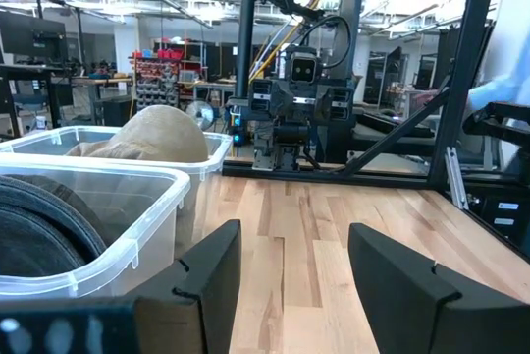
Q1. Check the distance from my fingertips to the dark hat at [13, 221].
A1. 22 centimeters

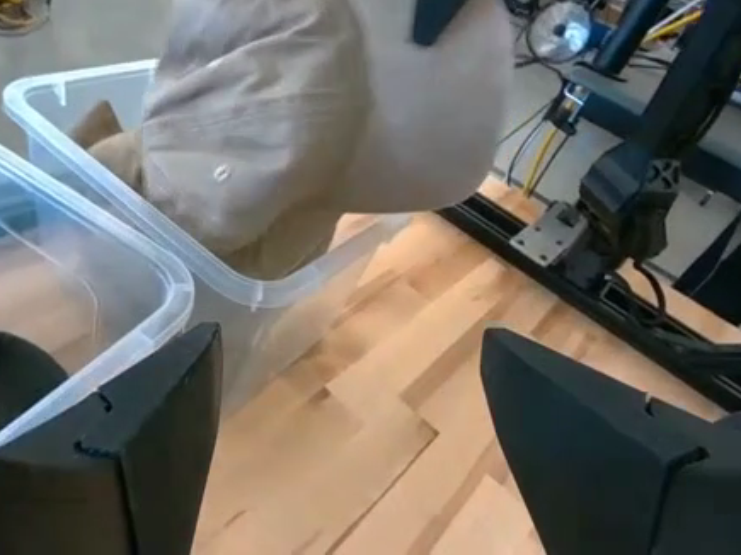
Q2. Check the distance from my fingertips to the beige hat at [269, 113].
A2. 22 centimeters

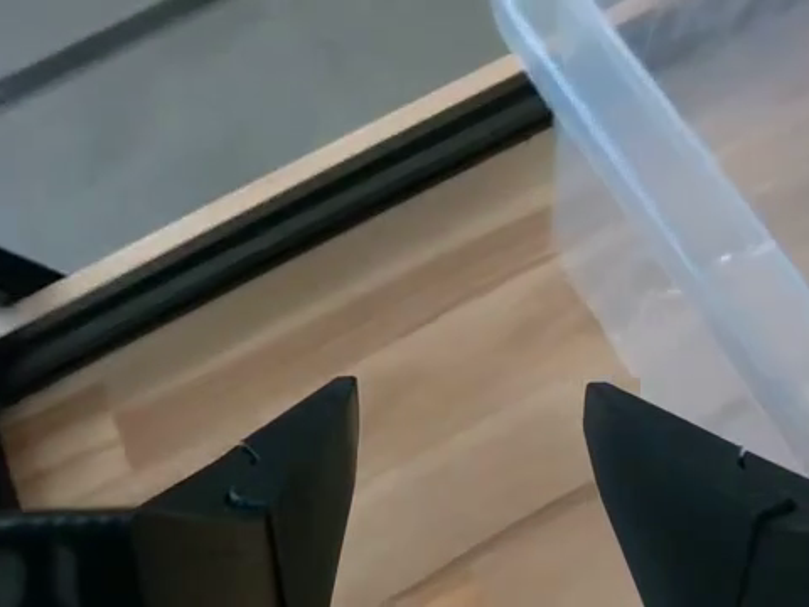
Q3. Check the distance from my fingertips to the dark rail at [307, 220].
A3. 16 centimeters

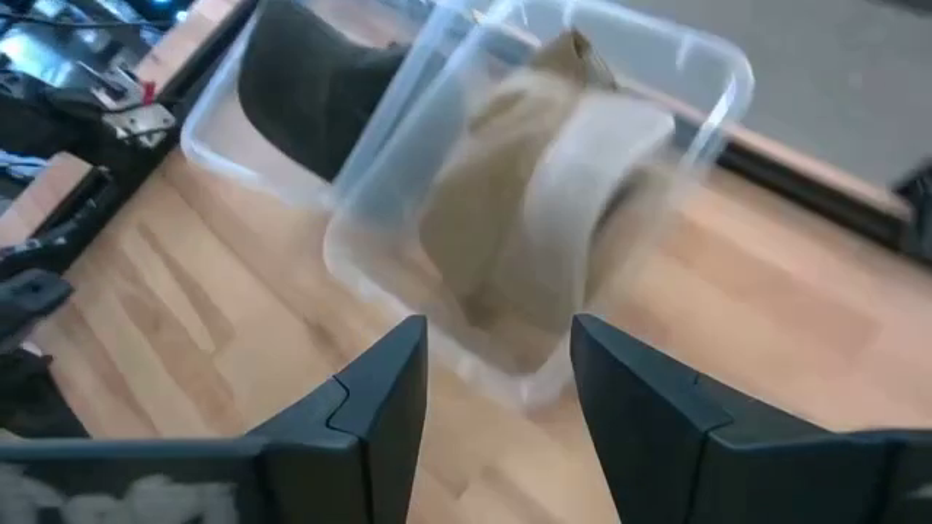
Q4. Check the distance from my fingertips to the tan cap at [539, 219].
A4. 18 centimeters

